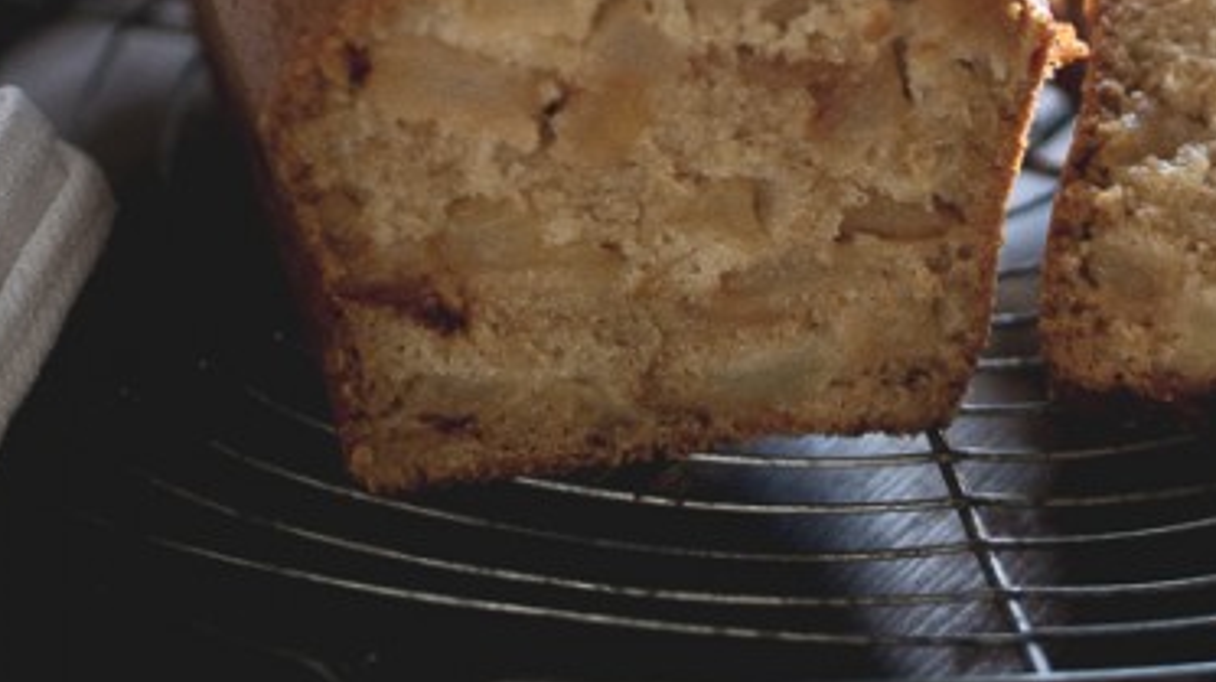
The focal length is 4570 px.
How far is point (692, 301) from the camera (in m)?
0.603
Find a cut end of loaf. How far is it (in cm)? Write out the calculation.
Pixel: (656, 181)
Edge pixels: (304, 272), (1035, 89)
Apparent size = √((1035 - 304)² + (272 - 89)²) = 754 px
Physical size ≈ 9.8 cm
Distance = focal length · physical size / apparent size = 4570 · 9.8 / 754 = 59.4 cm
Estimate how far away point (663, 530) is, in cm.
60.9
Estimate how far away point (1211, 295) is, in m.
0.609
